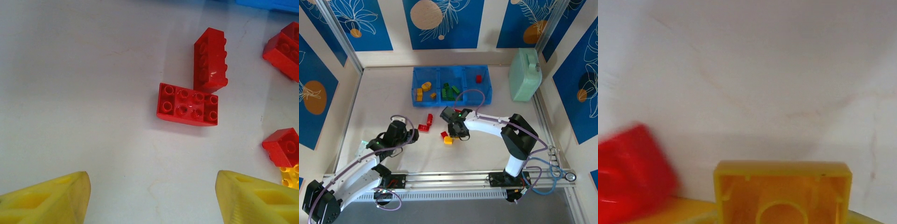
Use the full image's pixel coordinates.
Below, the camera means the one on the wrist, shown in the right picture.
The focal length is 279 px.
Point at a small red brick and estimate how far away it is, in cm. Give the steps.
Pixel: (615, 176)
Edge pixels: (599, 142), (636, 219)
Span in the image = sqrt((636 - 599)^2 + (219 - 142)^2) = 85 px
Actual span: about 3.3 cm
Depth = focal length * actual span / span in the image = 279 * 3.3 / 85 = 10.8 cm
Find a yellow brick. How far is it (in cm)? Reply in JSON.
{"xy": [783, 220], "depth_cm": 7.5}
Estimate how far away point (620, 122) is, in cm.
11.8
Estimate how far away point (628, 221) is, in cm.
10.9
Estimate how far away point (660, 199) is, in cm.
11.0
